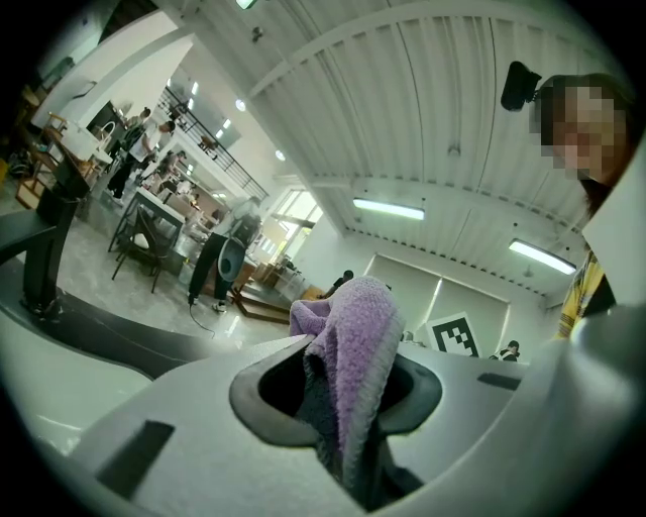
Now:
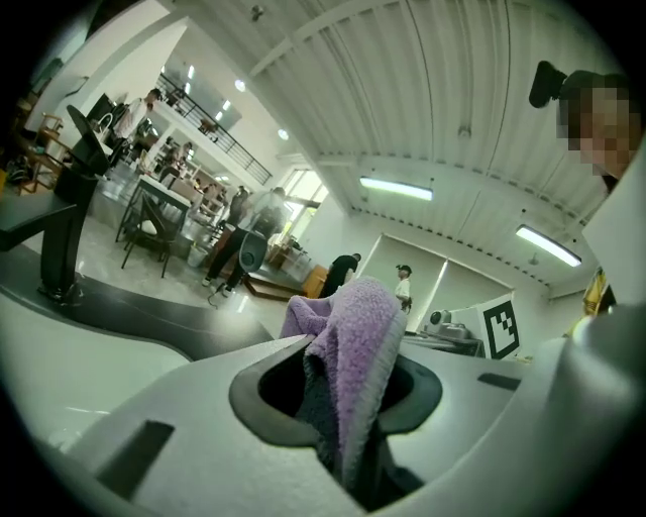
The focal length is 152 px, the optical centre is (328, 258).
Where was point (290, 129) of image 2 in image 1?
[286, 151]
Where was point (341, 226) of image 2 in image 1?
[335, 246]
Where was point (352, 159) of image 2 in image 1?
[346, 180]
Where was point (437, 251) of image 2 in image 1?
[431, 270]
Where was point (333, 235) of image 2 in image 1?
[327, 255]
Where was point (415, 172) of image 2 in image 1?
[406, 192]
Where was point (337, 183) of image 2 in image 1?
[331, 204]
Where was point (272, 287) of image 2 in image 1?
[264, 307]
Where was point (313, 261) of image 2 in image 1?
[307, 280]
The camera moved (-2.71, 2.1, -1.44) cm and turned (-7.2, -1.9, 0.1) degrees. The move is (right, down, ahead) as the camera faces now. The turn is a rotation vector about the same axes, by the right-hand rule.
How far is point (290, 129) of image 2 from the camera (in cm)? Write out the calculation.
In image 1: (286, 151)
Lens distortion: too large to triangulate
Depth ≈ 208.1 cm
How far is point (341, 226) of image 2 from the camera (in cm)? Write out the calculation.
In image 1: (335, 246)
Lens distortion: small
Without the rotation = (335, 246) rotated by (7.2, 1.9, -0.1) degrees = (340, 226)
Parallax in x = 340 − 341 = -1 px, too small to triangulate
Depth ≈ 431.5 cm
